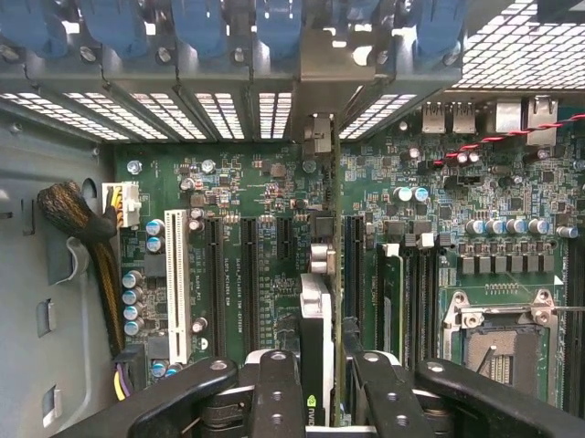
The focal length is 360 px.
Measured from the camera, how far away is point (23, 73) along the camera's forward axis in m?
0.097

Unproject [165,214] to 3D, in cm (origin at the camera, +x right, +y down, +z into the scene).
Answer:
(-6.8, -0.5, 19.5)

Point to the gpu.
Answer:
(315, 310)

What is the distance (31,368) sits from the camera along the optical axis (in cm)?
14.0

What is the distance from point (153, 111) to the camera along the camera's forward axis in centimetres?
13.5

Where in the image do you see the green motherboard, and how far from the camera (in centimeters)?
(247, 182), 21.0 centimeters

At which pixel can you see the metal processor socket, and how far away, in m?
(499,338), 0.224 m

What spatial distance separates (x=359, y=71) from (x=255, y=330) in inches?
6.29

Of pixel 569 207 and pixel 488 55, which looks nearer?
pixel 488 55

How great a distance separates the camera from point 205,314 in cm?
21.2

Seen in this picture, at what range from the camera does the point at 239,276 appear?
21.2 centimetres

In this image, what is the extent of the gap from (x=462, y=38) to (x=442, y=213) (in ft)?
0.432

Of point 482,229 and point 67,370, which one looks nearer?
point 67,370

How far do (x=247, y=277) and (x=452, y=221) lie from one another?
129 mm

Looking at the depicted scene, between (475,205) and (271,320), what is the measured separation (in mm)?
143

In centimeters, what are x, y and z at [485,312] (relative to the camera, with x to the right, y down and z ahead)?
(12.0, 5.5, 22.1)

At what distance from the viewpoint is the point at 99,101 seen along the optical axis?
0.120m

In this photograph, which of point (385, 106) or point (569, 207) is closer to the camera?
point (385, 106)

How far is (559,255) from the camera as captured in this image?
22.6 cm

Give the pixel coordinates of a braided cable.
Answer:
(78, 219)

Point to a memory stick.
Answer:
(391,300)

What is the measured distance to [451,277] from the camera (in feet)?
0.727
